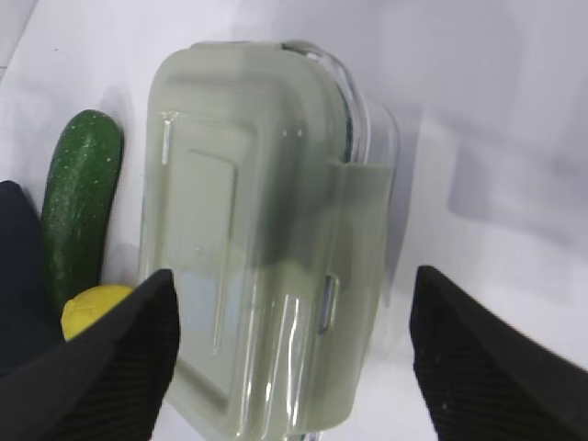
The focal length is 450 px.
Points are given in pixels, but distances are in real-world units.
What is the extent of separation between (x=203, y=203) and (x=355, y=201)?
5.4cm

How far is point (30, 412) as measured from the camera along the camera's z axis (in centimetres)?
6.1

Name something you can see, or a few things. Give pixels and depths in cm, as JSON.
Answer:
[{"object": "cucumber", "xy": [81, 197], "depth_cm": 30.6}, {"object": "lemon", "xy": [93, 304], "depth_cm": 27.8}, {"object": "box", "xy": [267, 239], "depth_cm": 13.0}]

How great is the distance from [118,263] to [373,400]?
0.23 m

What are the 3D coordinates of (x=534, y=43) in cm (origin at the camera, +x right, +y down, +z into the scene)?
(7.0, -4.7, 13.3)

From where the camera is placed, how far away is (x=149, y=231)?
0.581 ft

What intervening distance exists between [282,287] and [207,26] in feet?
0.56

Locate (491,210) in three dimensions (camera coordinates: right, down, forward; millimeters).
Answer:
(62, 2, 144)

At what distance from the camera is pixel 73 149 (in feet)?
0.98

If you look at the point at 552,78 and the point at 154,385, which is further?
the point at 552,78

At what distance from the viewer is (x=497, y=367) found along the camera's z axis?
2.93 inches

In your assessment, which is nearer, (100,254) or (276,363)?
(276,363)

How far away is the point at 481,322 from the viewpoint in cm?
8.9

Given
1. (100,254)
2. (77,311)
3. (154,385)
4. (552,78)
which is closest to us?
(154,385)

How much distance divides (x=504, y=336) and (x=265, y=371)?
7.5cm

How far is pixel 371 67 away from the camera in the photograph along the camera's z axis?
172 millimetres

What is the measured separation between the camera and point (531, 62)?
134mm

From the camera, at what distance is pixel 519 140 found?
0.14 metres
